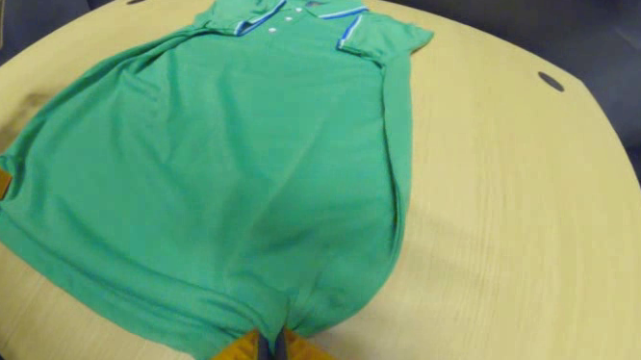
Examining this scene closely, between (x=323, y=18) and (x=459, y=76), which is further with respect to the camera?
(x=323, y=18)

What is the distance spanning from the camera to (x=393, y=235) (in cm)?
16.7

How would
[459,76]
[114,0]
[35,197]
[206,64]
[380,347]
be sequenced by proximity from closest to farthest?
[380,347] < [35,197] < [206,64] < [459,76] < [114,0]

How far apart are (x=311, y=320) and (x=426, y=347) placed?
0.062 meters

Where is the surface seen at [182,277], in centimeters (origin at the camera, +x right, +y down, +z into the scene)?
(-6.9, 5.6, 13.8)

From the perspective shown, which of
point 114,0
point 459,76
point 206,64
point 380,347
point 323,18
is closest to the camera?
point 380,347

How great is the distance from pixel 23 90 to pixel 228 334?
44.3cm

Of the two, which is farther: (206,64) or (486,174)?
(206,64)

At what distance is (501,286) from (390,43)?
1.053ft

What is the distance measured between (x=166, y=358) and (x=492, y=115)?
0.340m

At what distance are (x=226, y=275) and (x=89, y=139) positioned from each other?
0.563ft

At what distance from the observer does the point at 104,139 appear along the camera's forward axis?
194 millimetres

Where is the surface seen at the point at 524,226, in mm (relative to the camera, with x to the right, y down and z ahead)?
(147, 32, 184)

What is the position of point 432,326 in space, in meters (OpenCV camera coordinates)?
(0.061, 0.081, 0.134)

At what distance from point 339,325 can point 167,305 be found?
0.085m

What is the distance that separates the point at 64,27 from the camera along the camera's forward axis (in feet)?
1.469

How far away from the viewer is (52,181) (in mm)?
164

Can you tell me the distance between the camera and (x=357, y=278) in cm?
14.9

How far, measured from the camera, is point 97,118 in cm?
20.8

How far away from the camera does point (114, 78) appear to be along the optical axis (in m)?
0.242

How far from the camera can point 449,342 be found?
128 mm

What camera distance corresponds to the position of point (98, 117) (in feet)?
0.685

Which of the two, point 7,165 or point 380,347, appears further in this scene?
point 7,165
